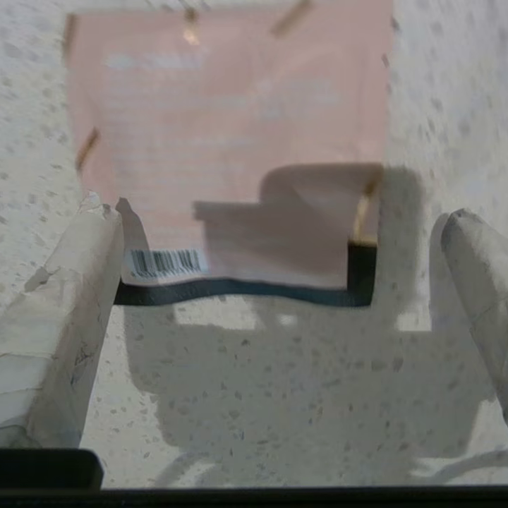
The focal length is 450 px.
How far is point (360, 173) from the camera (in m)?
0.12
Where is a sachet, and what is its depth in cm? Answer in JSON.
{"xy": [232, 141], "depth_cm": 12.3}
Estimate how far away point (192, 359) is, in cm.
15.5
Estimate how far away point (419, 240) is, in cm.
13.1
